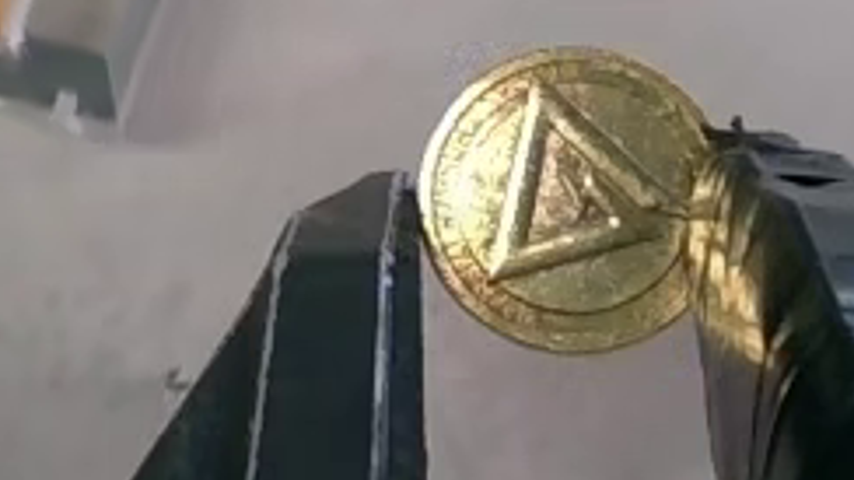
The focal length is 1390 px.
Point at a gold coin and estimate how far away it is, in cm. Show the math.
Location: (565, 159)
Edge pixels: (541, 346), (577, 51)
Size in the image = √((577 − 541)² + (346 − 51)²) = 297 px
Physical size ≈ 2.1 cm
Depth = focal length × physical size / size in the image = 1390 × 2.1 / 297 = 9.8 cm
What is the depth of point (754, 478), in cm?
7.9
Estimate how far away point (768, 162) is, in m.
0.09
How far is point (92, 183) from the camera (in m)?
0.14
